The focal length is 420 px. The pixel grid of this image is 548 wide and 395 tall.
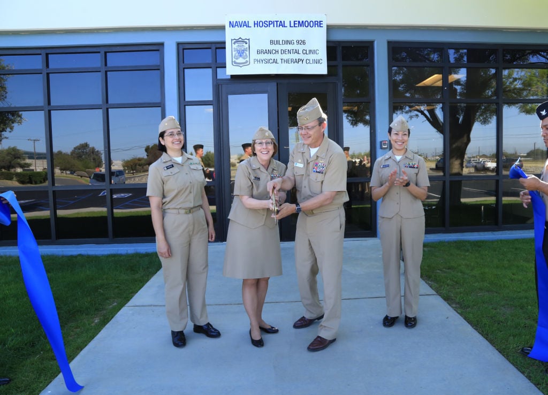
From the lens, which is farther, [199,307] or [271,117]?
[271,117]

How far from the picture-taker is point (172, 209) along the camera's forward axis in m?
3.55

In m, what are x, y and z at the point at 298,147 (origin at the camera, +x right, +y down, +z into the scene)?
(0.21, -0.43, 3.63)

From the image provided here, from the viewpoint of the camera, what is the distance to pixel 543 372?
2982 mm

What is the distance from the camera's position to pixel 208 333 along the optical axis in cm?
371

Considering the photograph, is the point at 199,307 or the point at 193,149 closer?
the point at 199,307

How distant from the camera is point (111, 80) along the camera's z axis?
7.20 m

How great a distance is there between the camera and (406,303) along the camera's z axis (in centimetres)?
381

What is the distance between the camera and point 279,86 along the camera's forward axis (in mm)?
7023

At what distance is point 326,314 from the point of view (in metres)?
3.46

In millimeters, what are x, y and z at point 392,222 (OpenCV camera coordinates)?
(1079, 227, 3834)

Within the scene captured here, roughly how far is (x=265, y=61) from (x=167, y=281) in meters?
4.40

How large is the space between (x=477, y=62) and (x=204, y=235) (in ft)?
20.9

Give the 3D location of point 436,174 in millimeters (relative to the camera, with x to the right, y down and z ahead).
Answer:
(2951, -412, 7625)

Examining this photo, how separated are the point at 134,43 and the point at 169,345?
5.34 meters

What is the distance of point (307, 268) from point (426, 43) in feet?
18.0

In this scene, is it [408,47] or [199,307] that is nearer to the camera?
[199,307]

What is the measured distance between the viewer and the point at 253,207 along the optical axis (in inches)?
131

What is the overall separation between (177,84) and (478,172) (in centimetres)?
559

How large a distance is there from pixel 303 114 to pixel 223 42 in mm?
4225

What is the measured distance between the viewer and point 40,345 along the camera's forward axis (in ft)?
11.9
